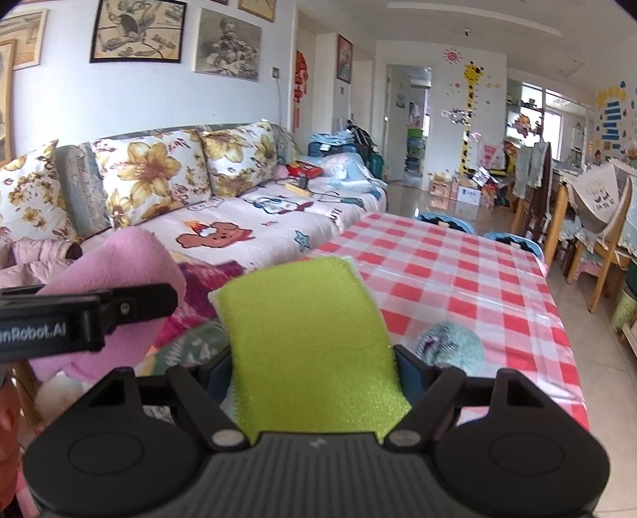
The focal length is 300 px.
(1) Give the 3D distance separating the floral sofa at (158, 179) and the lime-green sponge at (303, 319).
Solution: About 43 inches, straight-line.
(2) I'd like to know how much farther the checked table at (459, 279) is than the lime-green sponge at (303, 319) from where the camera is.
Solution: By about 18 inches.
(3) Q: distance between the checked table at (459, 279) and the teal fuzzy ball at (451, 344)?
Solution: approx 12 inches
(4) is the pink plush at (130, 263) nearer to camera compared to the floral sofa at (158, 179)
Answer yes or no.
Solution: Yes.
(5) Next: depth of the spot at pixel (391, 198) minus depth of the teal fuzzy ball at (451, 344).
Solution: Estimated 125 inches.
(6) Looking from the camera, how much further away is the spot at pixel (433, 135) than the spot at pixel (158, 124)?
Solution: That's about 96 inches.
